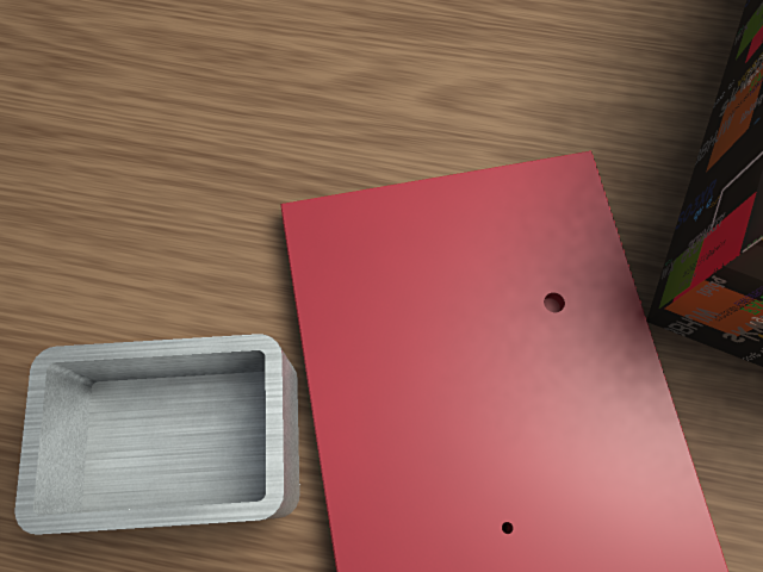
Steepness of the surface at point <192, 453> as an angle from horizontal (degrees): 0
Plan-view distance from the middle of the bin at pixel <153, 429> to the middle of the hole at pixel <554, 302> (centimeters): 14.8
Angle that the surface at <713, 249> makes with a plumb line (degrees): 0
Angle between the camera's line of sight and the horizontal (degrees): 72
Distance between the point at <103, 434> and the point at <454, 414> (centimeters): 13.0
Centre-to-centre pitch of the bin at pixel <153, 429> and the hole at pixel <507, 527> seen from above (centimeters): 12.0
